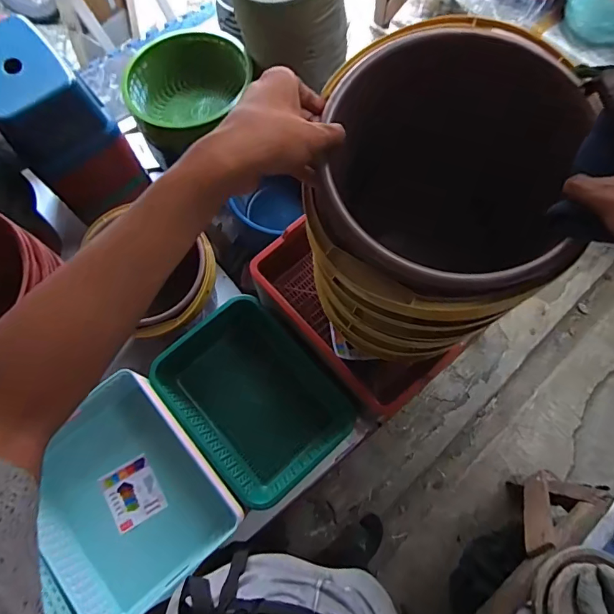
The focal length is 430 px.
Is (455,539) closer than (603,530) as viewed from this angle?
No

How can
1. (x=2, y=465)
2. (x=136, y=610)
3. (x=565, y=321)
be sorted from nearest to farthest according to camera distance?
(x=2, y=465)
(x=136, y=610)
(x=565, y=321)

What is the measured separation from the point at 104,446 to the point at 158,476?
0.111m

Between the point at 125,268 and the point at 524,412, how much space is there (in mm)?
1555

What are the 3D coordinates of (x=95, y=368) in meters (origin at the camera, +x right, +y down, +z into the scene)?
(-0.157, 0.046, 0.324)

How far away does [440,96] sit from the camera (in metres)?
0.673

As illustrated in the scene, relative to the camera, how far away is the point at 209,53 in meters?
1.160

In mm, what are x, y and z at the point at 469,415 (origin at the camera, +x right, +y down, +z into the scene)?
(562, 377, 1507)

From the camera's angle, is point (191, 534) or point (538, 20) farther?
point (538, 20)

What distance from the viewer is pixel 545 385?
1.549 m

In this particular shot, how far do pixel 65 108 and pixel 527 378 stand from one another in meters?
1.590

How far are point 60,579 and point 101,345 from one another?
22.43 inches

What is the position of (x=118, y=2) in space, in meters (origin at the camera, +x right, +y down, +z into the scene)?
(-0.727, -1.172, 1.671)

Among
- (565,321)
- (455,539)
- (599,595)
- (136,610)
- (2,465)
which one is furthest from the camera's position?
(565,321)

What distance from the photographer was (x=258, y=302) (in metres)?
0.860

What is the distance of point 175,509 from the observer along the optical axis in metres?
0.747

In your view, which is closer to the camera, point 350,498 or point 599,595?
point 599,595

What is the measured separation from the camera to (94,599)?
26.74 inches

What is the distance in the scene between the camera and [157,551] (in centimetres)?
72.9

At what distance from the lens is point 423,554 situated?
135.4 cm

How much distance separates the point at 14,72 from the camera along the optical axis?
2.786 feet

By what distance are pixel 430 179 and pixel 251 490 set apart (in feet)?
2.085

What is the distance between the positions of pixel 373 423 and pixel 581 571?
49.8cm
